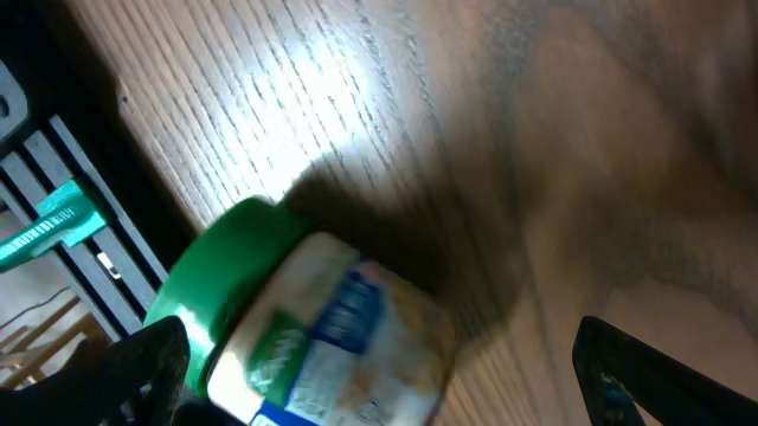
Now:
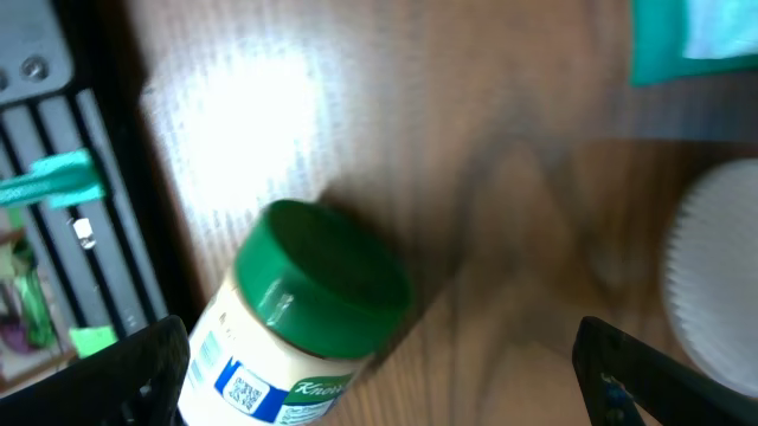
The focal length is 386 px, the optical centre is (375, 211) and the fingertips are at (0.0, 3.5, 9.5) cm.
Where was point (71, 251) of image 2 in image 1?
[103, 284]
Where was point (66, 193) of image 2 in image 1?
[75, 227]
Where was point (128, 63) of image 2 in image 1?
[93, 75]
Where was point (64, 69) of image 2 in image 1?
[21, 101]
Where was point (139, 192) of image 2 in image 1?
[137, 211]
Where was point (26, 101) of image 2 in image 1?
[11, 144]
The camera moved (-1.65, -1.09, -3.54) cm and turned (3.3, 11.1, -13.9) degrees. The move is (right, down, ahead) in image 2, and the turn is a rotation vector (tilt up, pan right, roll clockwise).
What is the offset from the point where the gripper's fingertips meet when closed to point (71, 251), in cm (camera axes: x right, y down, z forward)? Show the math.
Match in image 1: (103, 284)
Lens distortion: small
Corrected for the turn = (103, 284) rotated by (-3.3, -11.1, 13.9) degrees = (-47, 232)
Shift in x = -47 - 71 = -118 px
Pixels from centre = -47 - 375 = -422 px
Depth = (focal length * move right - pixels from centre * move ahead) / shift = (386 * (-1.65) - (-422) * (-3.54)) / (-118) = (-636.9 - 1493.88) / (-118) = -2130.78 / (-118) = 18.1 cm
Right of the camera ~ -14.5 cm
Down from the camera ~ 1.9 cm
From the fingertips = (right, down, depth) - fingertips = (-14.5, 1.9, 18.1) - (0.0, 3.5, 9.5) = (-14.5, -1.6, 8.6) cm
Between the fingers? no
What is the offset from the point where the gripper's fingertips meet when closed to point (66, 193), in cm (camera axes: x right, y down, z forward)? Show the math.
Match in image 1: (75, 227)
Lens distortion: small
Corrected for the turn = (75, 227) rotated by (-3.3, -11.1, 13.9) degrees = (-64, 157)
Shift in x = -64 - 66 = -130 px
Pixels from centre = -64 - 375 = -439 px
Depth = (focal length * move right - pixels from centre * move ahead) / shift = (386 * (-1.65) - (-439) * (-3.54)) / (-130) = (-636.9 - 1554.06) / (-130) = -2190.96 / (-130) = 16.9 cm
Right of the camera ~ -13.7 cm
Down from the camera ~ -0.8 cm
From the fingertips = (right, down, depth) - fingertips = (-13.7, -0.8, 16.9) - (0.0, 3.5, 9.5) = (-13.7, -4.3, 7.4) cm
Between the fingers? no
